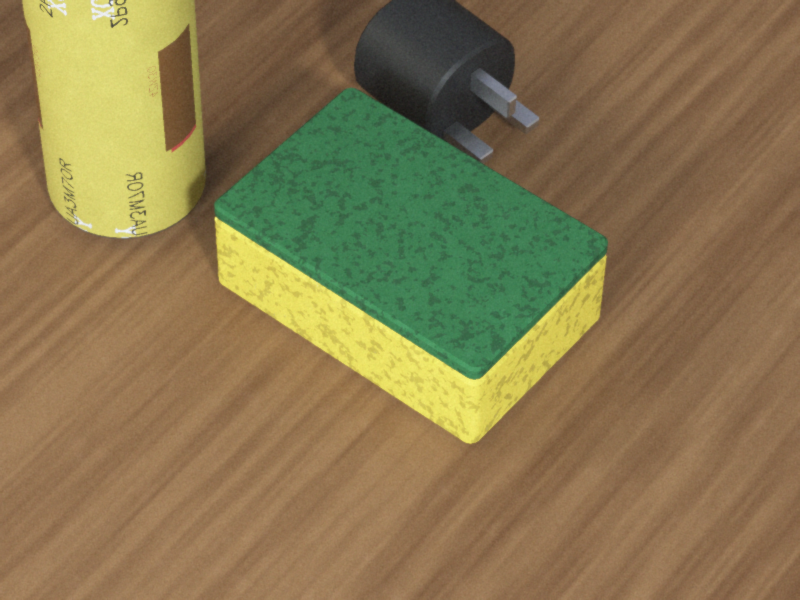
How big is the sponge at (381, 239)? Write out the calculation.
Real span: about 11.5 cm
Endpoints: (261, 161), (561, 356)
Span in pixels = sqrt((561 - 261)^2 + (356 - 161)^2) = 358 px
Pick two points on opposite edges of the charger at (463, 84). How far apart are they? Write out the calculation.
Real span: about 6.6 cm
Endpoints: (372, 17), (527, 132)
Span in pixels = sqrt((527 - 372)^2 + (132 - 17)^2) = 193 px
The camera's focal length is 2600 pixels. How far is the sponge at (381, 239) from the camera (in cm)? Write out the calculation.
Depth = focal length * real span / span in pixels = 2600 * 11.5 / 358 = 83.5 cm
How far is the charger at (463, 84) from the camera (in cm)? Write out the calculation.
Depth = focal length * real span / span in pixels = 2600 * 6.6 / 193 = 88.9 cm
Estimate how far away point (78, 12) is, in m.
0.778
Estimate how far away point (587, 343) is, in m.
0.837
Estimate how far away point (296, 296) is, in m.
0.821
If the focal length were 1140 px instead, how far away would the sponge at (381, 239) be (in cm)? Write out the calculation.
Depth = focal length * real span / span in pixels = 1140 * 11.5 / 358 = 36.6 cm
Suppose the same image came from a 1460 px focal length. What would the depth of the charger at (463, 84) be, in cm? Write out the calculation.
Depth = focal length * real span / span in pixels = 1460 * 6.6 / 193 = 49.9 cm
